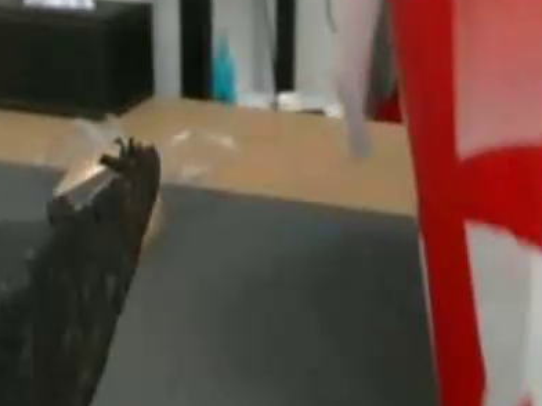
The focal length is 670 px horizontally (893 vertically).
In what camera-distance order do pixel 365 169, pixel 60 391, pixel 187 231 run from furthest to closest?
pixel 365 169, pixel 187 231, pixel 60 391

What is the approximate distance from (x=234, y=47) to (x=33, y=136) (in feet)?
2.07

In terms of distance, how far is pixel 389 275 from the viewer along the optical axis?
518 mm

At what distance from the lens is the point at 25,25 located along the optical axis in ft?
2.75

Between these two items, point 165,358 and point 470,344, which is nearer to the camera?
point 470,344

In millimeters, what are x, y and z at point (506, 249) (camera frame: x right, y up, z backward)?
(86, -13, -237)

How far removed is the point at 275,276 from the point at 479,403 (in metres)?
0.27

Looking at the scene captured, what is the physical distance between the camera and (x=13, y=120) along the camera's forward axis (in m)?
0.84

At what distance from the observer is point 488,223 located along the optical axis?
0.799 feet

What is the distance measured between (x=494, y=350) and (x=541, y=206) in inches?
1.93

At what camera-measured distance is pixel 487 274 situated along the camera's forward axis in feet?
0.81

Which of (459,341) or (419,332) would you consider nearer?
(459,341)

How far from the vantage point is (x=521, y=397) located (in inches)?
9.38

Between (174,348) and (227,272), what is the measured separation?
3.36 inches

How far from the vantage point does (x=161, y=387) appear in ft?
1.38

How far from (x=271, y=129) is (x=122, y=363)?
406 mm

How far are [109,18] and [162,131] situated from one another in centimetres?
11.8

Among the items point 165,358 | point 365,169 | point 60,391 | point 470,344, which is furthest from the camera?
point 365,169

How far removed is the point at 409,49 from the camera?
28.8cm

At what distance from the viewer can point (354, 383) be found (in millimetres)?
413

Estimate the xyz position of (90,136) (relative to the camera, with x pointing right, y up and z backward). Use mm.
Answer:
(-196, 57, -789)

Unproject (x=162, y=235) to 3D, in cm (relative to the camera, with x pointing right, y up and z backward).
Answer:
(-8.7, -2.0, -58.4)

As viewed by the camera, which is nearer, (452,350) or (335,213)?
(452,350)
